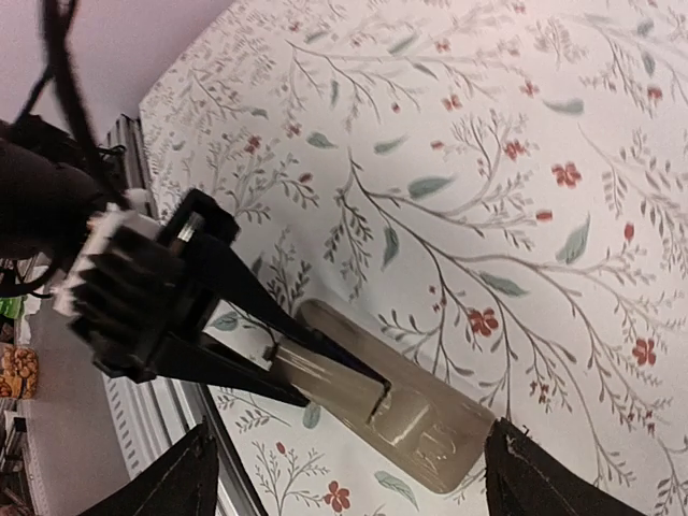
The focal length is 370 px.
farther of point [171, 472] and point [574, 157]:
Point [574, 157]
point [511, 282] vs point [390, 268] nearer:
Point [511, 282]
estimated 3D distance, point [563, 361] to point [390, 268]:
11.0 cm
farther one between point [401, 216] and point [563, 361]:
Point [401, 216]
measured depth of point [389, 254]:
21.7 cm
